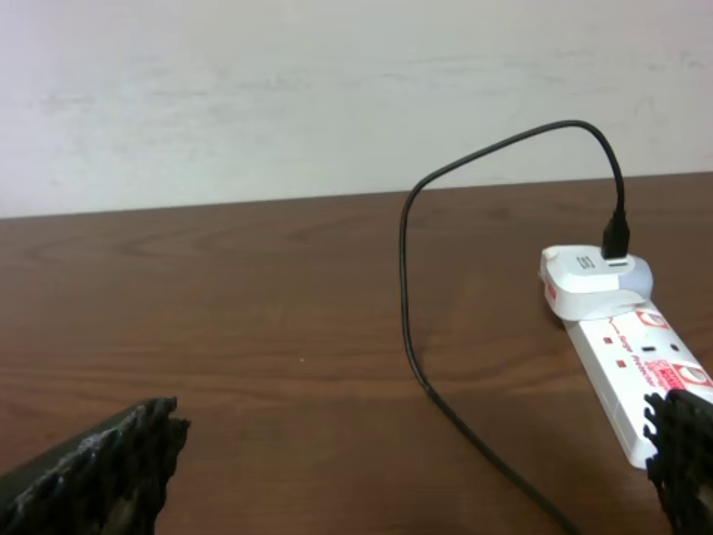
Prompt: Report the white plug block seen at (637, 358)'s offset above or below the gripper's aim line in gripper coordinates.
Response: down by 0.103 m

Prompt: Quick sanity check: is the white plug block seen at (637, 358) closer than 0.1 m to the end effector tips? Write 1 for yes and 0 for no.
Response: 0

